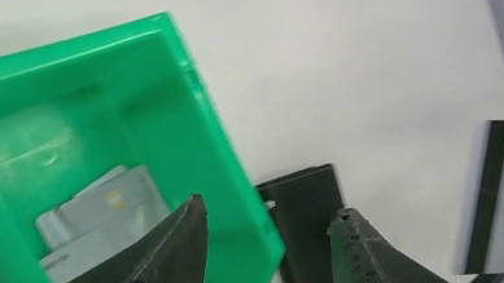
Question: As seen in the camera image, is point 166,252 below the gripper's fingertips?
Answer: Yes.

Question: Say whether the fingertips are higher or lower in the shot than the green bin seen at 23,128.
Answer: Lower.

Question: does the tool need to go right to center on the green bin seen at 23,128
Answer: no

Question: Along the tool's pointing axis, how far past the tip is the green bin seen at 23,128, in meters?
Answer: 0.101 m.

